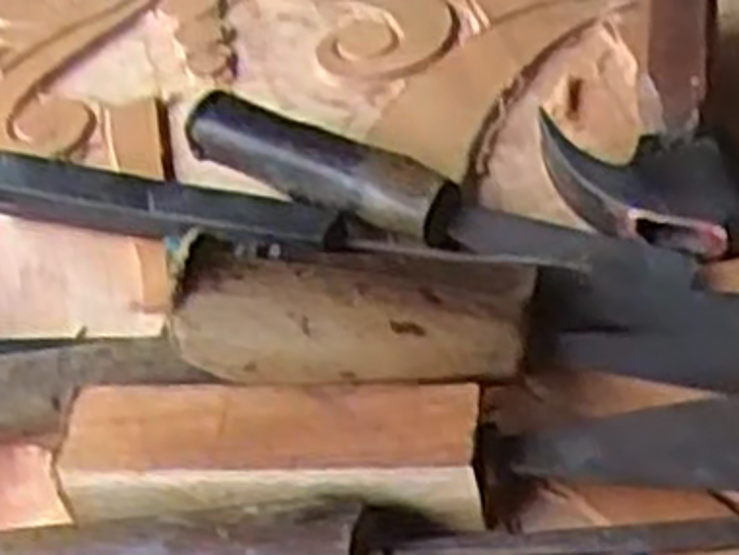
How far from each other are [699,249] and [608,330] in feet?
0.211

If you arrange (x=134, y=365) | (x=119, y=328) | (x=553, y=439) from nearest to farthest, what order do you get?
(x=553, y=439)
(x=134, y=365)
(x=119, y=328)

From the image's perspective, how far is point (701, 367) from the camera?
41.6cm

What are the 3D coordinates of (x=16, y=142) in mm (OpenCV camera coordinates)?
(-143, -55, 574)

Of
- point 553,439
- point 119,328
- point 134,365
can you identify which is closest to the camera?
point 553,439

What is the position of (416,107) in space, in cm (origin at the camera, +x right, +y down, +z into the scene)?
(1.9, -6.8, 55.4)

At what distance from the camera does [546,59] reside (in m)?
0.564

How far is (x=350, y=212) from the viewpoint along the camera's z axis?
493 mm

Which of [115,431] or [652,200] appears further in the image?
[652,200]

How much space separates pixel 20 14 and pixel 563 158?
0.284 metres

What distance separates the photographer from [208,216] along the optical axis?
0.502 m

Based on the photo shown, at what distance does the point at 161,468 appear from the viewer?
39.9 cm

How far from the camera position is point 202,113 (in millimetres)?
504

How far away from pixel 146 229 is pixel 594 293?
17.3 cm

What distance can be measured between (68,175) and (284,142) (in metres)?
0.086

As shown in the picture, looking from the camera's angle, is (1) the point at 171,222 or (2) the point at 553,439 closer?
(2) the point at 553,439

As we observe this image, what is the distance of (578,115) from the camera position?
536 mm

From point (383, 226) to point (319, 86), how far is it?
0.356 feet

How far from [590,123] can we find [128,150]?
187mm

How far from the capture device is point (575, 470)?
0.393m

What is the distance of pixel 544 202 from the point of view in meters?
0.513

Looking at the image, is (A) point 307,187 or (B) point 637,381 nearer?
(B) point 637,381

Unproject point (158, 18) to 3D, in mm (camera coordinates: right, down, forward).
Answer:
(-93, -115, 621)
